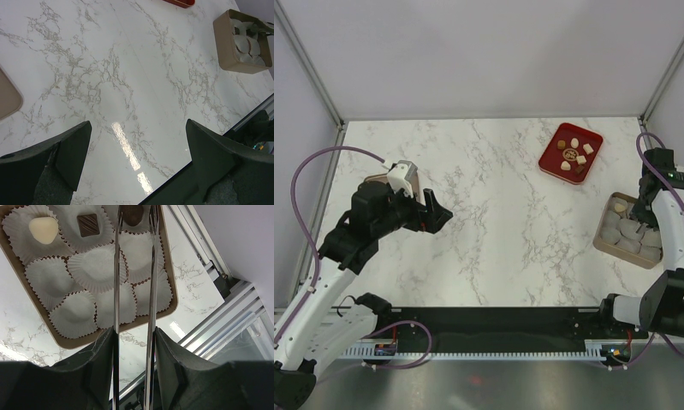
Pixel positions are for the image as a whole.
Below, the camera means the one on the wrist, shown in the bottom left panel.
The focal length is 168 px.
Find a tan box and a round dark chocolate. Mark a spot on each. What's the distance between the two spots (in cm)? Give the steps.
Tan box: at (171, 292), depth ≈ 26.4 cm
Round dark chocolate: at (131, 213), depth ≈ 22.2 cm
Offset across the image ≈ 12.0 cm
Depth offset = 26.4 - 22.2 = 4.2 cm
Distance = sqrt(offset across the image^2 + depth offset^2) = sqrt(12.0^2 + 4.2^2) = 12.7 cm
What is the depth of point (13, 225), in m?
0.196
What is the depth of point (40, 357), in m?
0.290
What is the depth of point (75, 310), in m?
0.254
